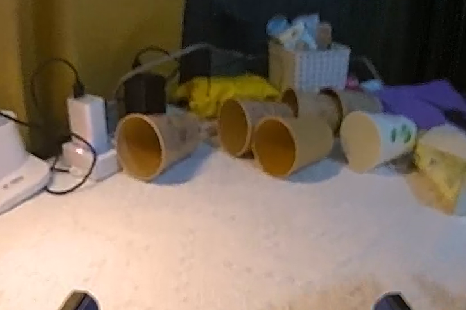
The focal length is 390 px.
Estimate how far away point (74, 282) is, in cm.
29.1
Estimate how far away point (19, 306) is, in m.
0.262
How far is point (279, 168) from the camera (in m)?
0.449
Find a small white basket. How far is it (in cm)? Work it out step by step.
Pixel: (291, 69)
Edges: (269, 65), (348, 68)
Apparent span = √((348 − 269)² + (68 − 65)²) = 79 px
Real span ≈ 11.8 cm
Distance from the camera = focal length × real span ÷ apparent span = 390 × 11.8 ÷ 79 = 58.3 cm
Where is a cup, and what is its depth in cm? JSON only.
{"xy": [373, 138], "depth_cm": 43.2}
